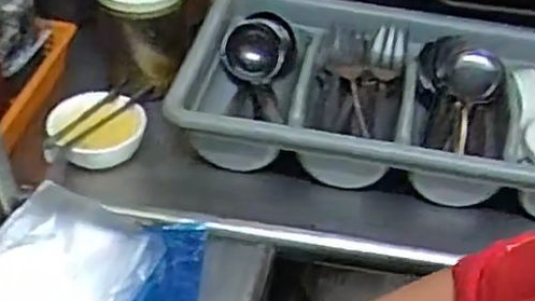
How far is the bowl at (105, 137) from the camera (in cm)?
79.0
